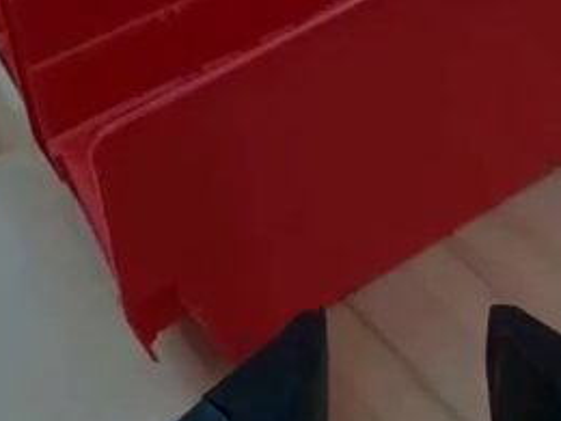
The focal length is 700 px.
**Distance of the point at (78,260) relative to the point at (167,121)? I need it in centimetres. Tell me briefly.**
About 13.7cm apart.

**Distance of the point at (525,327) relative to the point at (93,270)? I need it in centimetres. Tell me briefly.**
About 20.6cm apart.

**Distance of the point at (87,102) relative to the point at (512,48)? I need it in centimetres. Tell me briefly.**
About 14.4cm apart.

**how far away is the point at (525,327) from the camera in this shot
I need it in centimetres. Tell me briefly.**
Depth: 9.3cm.

